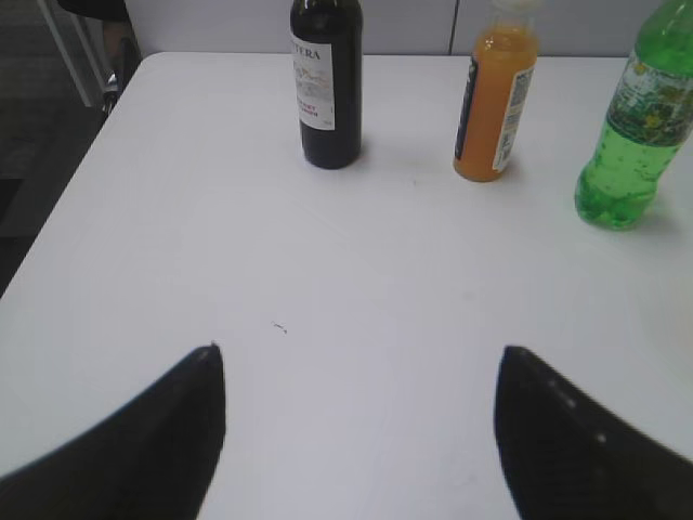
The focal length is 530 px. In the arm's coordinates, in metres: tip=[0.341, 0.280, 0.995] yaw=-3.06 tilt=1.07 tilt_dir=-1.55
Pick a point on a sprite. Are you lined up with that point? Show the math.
Sprite: at (648, 124)
Spot straight below the gripper: below the picture
Error right in the picture ≈ 0.207 m
Error up in the picture ≈ 0.245 m
Picture right, in the arm's axes = (cos(yaw), sin(yaw)) = (cos(-3.06), sin(-3.06)) = (-0.997, -0.082)
Picture up, in the arm's axes = (-sin(yaw), cos(yaw)) = (0.082, -0.997)
Move = error right × picture right + error up × picture up = 0.207 × (-0.997, -0.082) + 0.245 × (0.082, -0.997) = (-0.186, -0.261) m
Goal = tip + move = (0.341, 0.280) + (-0.186, -0.261) = (0.155, 0.019) m
Distance to move = √((-0.186)² + (-0.261)²) = 0.320 m
Lined up (within 0.02 m)? 0.320 ≥ 0.02, so no
